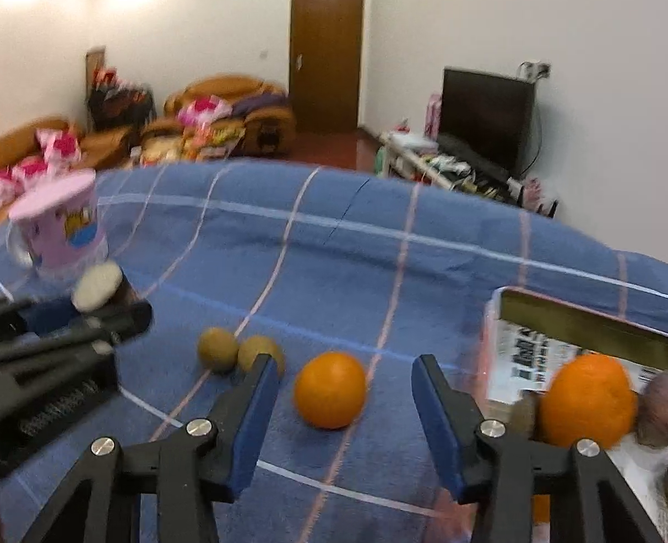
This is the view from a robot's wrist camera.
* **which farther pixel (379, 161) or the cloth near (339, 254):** pixel (379, 161)
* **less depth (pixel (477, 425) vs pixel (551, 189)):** pixel (477, 425)
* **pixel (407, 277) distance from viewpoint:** 23.3 centimetres
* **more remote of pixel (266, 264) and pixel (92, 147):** pixel (92, 147)
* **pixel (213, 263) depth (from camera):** 26.5 centimetres
